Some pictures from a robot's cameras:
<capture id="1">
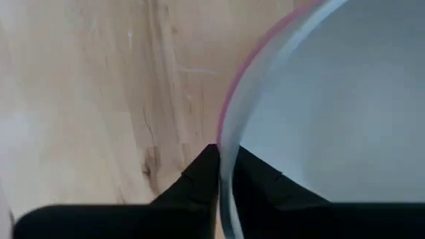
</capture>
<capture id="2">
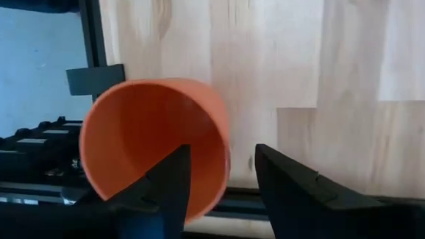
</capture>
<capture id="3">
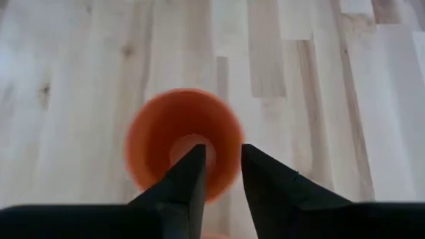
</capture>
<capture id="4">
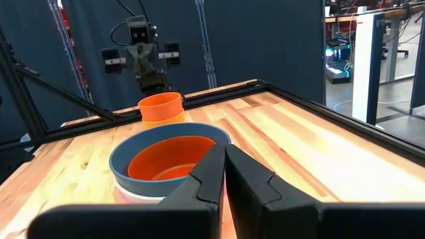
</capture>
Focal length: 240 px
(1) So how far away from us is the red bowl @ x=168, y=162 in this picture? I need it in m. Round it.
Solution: ~0.35 m.
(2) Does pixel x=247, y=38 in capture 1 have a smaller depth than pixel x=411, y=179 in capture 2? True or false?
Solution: True.
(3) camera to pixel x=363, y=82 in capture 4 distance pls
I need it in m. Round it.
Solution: ~2.07 m.
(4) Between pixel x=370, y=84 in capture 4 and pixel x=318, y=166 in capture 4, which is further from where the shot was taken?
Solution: Pixel x=370, y=84 in capture 4.
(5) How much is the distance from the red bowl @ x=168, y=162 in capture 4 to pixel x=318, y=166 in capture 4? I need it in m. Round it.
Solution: ~0.24 m.
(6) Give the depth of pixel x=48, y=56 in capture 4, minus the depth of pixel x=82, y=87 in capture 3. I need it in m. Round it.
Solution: 0.98 m.
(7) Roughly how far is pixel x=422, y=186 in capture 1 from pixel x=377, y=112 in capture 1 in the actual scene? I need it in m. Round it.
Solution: ~0.05 m.
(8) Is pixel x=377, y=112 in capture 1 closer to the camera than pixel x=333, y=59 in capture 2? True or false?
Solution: True.
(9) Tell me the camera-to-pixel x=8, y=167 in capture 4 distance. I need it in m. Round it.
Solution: ~0.65 m.
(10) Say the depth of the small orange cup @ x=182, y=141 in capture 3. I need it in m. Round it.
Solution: ~0.20 m.
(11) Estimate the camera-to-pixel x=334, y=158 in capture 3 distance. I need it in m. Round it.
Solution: ~0.28 m.
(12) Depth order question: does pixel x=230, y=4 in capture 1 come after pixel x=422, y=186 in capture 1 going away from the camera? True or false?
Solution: True.
